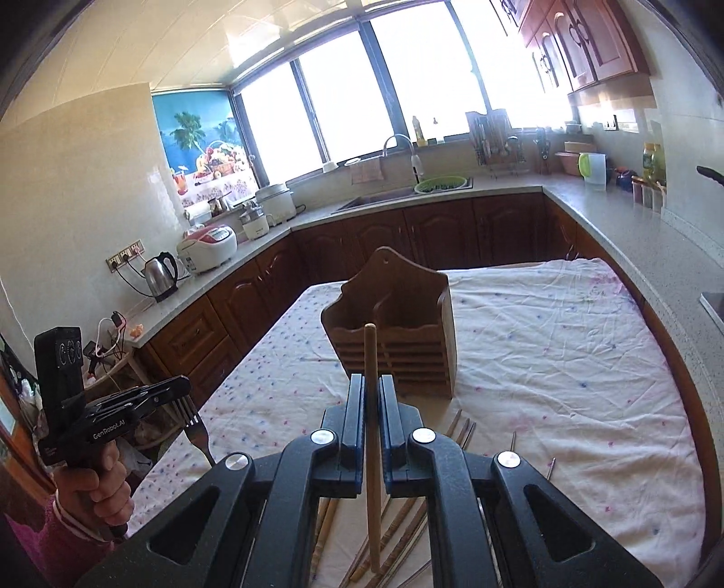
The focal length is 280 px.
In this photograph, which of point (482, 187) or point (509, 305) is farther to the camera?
point (482, 187)

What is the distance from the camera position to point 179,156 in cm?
145.3

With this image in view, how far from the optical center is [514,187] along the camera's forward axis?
1065mm

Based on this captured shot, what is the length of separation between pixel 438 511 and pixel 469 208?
1355 mm

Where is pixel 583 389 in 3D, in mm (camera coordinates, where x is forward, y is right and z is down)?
(263, 271, 100)

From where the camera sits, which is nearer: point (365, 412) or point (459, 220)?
point (365, 412)

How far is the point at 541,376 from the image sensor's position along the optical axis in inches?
12.16

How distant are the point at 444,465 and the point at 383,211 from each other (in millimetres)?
1419

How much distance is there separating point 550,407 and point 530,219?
3.757 ft

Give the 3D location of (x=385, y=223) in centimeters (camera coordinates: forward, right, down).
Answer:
(140.6, 9.2, -45.3)

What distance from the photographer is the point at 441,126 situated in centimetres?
156.6

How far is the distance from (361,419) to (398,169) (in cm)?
189.3

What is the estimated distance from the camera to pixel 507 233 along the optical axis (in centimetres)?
119.6

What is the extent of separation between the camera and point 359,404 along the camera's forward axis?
96mm

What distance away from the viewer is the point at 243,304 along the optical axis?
1.29 m

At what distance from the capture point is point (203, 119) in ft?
5.17

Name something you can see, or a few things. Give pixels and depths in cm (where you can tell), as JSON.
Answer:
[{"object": "metal fork", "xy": [192, 423]}, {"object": "wooden chopstick", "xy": [372, 434], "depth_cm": 10.3}]

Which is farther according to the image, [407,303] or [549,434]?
[407,303]
